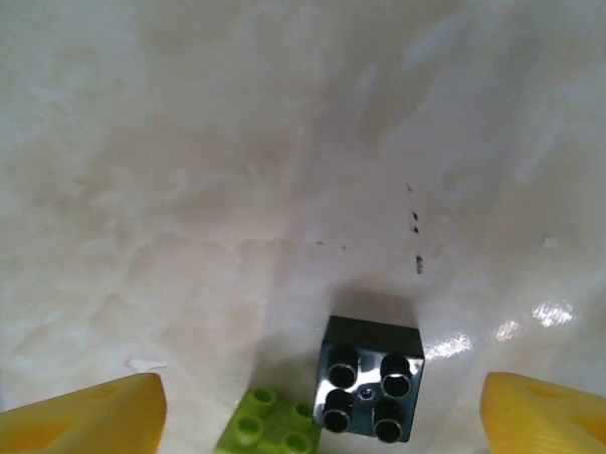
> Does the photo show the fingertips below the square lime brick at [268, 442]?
no
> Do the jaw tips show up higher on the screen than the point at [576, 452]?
yes
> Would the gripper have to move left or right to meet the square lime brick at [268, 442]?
left
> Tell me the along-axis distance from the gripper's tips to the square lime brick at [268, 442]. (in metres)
0.019
